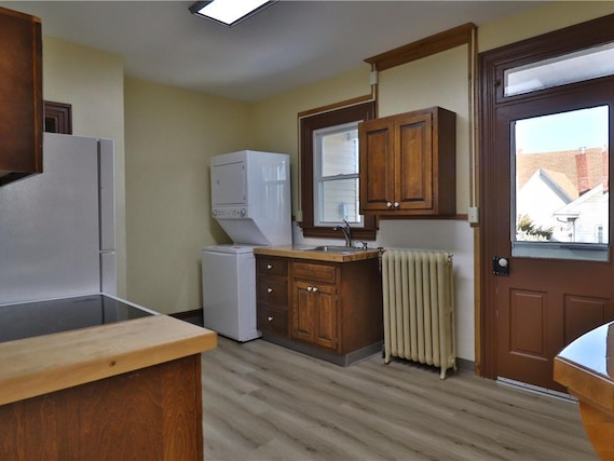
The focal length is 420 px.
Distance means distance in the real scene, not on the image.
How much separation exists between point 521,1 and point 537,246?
1.58 m

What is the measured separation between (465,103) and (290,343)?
8.03 feet

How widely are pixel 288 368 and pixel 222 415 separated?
841mm

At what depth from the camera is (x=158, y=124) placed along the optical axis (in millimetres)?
4232

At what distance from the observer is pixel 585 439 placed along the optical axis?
7.15ft

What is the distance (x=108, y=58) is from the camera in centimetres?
341

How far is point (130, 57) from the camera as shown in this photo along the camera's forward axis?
3.52 meters

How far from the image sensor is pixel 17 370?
3.03ft

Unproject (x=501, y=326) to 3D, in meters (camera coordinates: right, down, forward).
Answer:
(1.37, 0.68, 2.95)

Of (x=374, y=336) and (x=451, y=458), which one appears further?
(x=374, y=336)

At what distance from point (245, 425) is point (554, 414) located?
181 cm

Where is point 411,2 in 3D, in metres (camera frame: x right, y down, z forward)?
(0.67, -1.45, 2.66)

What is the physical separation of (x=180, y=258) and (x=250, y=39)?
234cm

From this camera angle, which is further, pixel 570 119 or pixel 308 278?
pixel 308 278

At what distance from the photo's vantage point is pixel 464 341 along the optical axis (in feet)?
10.3

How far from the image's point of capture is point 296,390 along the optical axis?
288 centimetres

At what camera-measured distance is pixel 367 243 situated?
3.80 meters

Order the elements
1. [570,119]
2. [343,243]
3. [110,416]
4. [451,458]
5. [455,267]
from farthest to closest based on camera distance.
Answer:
[343,243] > [455,267] > [570,119] > [451,458] > [110,416]

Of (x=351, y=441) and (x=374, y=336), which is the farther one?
(x=374, y=336)

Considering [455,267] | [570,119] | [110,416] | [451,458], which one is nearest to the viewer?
[110,416]

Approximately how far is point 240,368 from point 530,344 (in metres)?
2.11

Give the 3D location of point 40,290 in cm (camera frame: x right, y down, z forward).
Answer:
(-127, 29, 199)

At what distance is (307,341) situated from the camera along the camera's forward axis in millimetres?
3555
